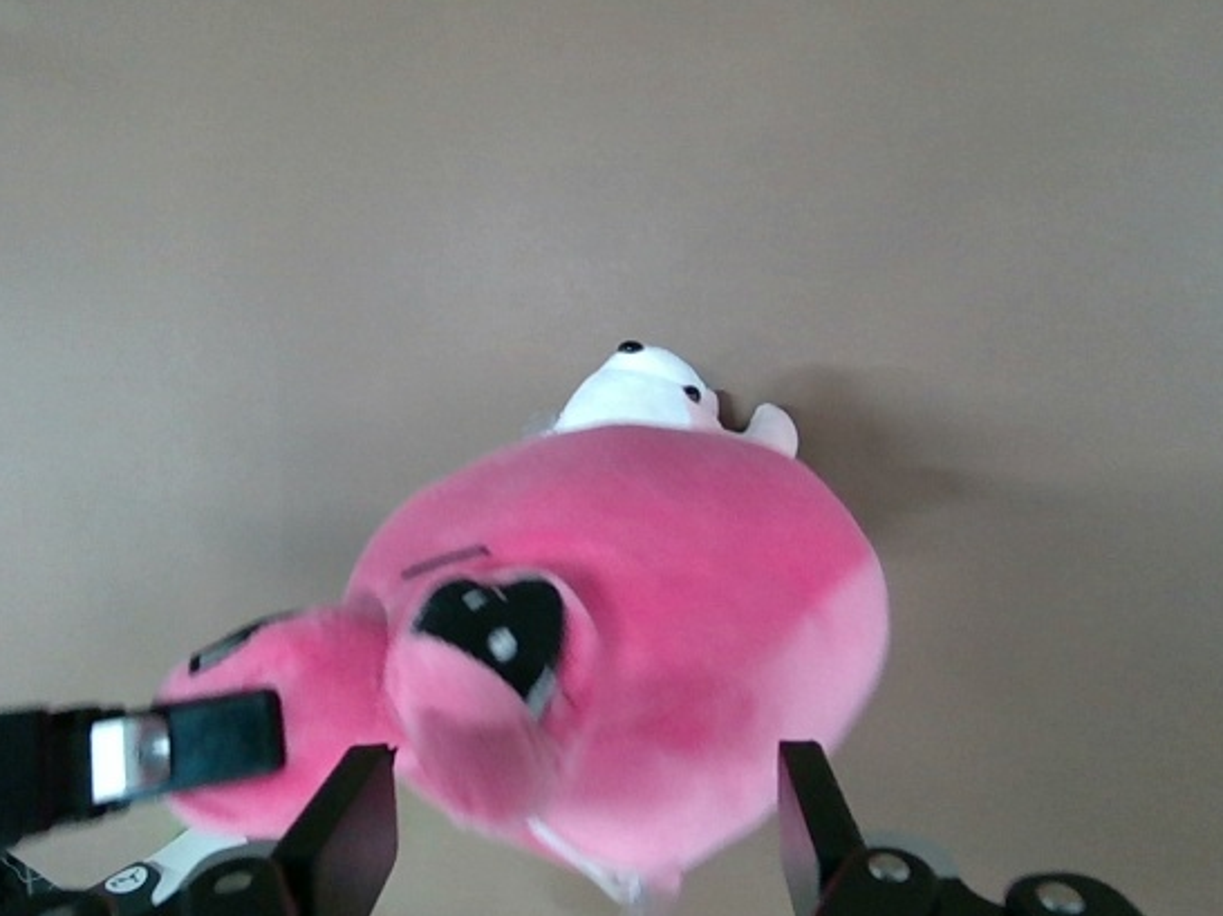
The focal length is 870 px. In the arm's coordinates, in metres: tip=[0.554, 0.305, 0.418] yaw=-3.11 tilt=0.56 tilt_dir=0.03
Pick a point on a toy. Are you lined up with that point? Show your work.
Toy: at (659, 632)
Going straight down, the gripper lands at: (659, 720)
Gap right in the picture ≈ -0.002 m
Gap up in the picture ≈ 0.018 m
Picture right, in the arm's axes = (cos(yaw), sin(yaw)) = (cos(-3.11), sin(-3.11)) = (-1.000, -0.032)
Picture up, in the arm's axes = (-sin(yaw), cos(yaw)) = (0.032, -1.000)
Move = gap right × picture right + gap up × picture up = -0.002 × (-1.000, -0.032) + 0.018 × (0.032, -1.000) = (0.003, -0.018) m
Goal = tip + move = (0.554, 0.305) + (0.003, -0.018) = (0.557, 0.287) m
Distance to move = √(0.003² + (-0.018)²) = 0.018 m
Lined up (within 0.02 m)? 0.018 < 0.02, so yes
